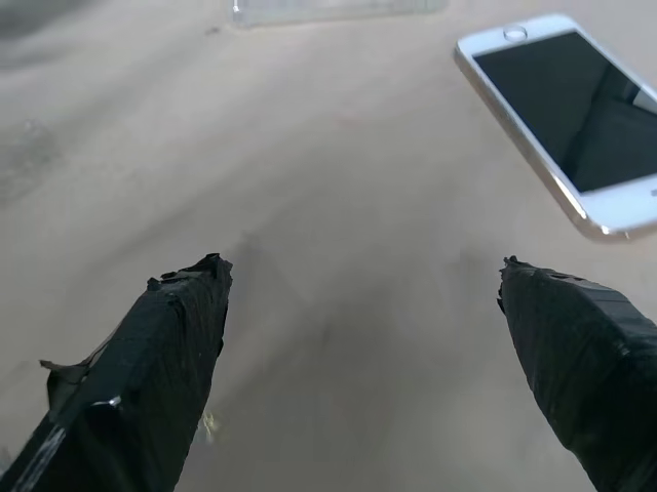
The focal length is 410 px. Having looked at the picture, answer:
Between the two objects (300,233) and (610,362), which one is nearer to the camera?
(610,362)

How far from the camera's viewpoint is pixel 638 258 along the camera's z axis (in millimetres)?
121

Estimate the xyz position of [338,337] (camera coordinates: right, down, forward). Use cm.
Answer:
(0.5, 2.7, 11.8)

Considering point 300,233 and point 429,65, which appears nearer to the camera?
point 300,233

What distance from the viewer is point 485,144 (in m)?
0.157

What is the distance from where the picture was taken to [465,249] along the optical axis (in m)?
0.128

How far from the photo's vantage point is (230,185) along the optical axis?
0.164 meters

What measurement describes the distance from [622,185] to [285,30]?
180 millimetres

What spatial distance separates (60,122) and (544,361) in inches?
9.16

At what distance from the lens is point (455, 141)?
160 mm

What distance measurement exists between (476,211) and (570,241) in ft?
0.097

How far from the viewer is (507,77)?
0.172 meters

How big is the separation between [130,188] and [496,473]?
6.43 inches

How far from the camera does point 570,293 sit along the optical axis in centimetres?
7.4

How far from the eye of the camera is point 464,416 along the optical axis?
0.095 m

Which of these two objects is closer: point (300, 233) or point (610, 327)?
point (610, 327)

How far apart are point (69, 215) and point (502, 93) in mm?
187

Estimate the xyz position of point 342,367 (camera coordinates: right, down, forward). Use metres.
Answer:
(0.005, 0.034, 0.112)

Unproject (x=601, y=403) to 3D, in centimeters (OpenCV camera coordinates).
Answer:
(4.5, 2.5, 6.4)

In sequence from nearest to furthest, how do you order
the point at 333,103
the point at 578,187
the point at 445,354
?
the point at 445,354 → the point at 578,187 → the point at 333,103

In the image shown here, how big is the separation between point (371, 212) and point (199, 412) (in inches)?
3.52

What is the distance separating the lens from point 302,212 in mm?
149

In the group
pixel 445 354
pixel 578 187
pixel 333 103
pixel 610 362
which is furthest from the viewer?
pixel 333 103
